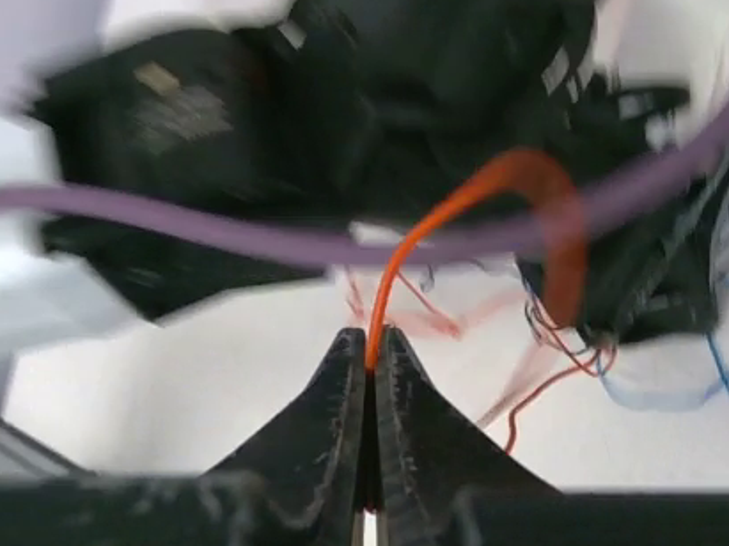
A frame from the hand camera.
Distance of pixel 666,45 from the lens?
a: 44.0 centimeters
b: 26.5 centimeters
b
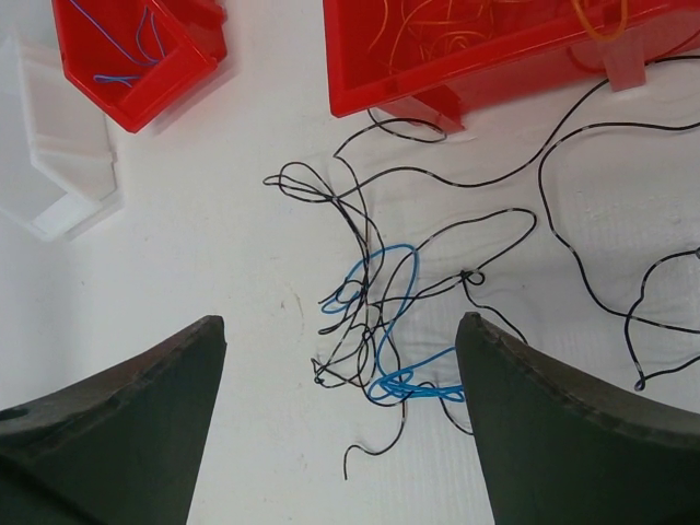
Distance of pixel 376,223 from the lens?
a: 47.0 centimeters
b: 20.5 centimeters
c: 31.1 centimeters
c
